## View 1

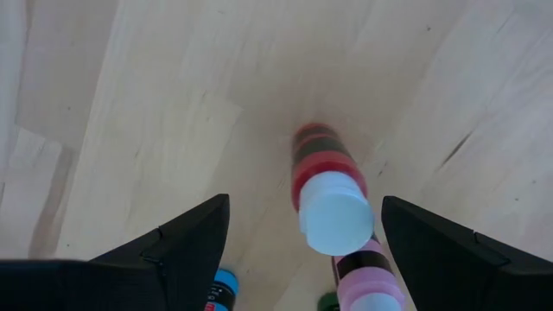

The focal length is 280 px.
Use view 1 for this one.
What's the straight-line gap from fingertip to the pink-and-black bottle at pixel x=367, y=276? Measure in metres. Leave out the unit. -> 0.066
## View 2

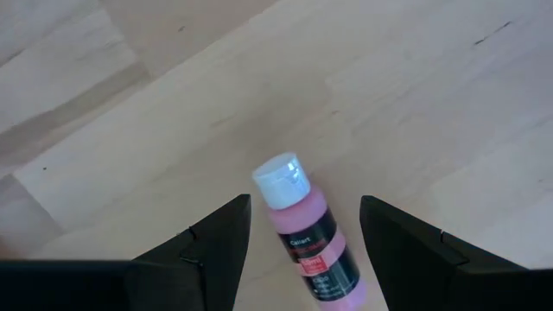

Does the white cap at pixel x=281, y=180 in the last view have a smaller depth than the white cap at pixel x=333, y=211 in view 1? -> No
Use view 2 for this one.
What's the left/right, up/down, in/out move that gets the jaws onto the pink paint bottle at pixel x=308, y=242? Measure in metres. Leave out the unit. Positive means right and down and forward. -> [0.006, 0.039, 0.030]
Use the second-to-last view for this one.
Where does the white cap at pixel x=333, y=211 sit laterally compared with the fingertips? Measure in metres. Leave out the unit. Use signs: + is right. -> 0.009
